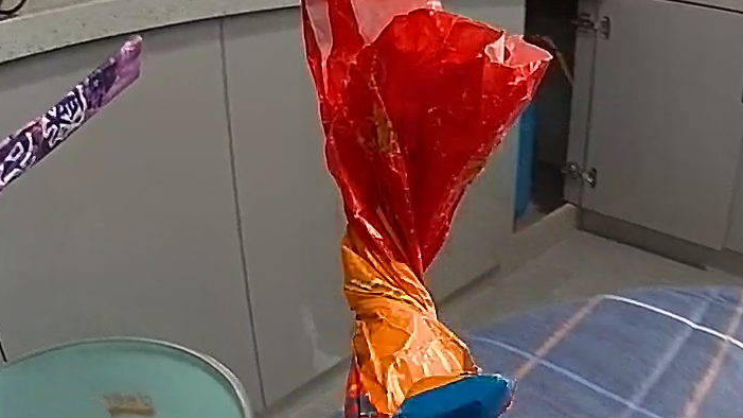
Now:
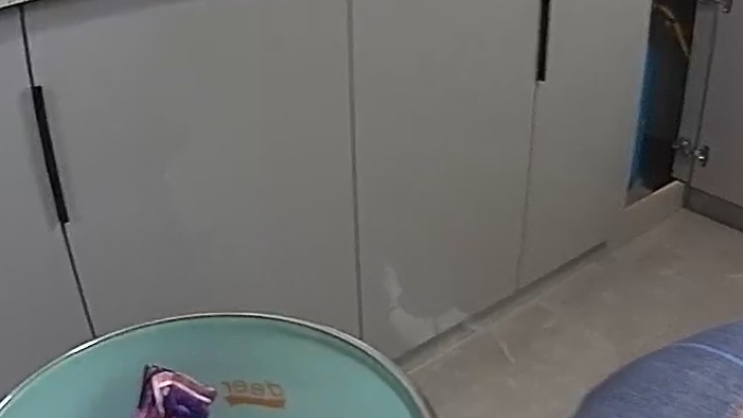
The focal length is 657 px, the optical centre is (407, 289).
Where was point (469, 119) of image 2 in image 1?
hidden
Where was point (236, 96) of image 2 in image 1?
[125, 155]
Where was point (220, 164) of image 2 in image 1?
[115, 218]
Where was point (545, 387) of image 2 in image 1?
hidden
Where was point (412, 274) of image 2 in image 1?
[303, 309]
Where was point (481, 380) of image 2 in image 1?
hidden
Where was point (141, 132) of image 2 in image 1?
[42, 192]
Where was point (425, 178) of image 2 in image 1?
[307, 219]
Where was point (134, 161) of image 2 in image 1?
[37, 219]
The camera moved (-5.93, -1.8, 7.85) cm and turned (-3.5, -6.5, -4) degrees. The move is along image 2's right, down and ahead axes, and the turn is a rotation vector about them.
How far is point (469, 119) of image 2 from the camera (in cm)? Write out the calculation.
Match in image 1: hidden, so can't triangulate
Estimated depth ≈ 99.3 cm
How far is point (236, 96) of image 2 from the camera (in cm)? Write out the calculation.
Match in image 1: (125, 155)
Lens distortion: too large to triangulate
Estimated depth ≈ 70.5 cm
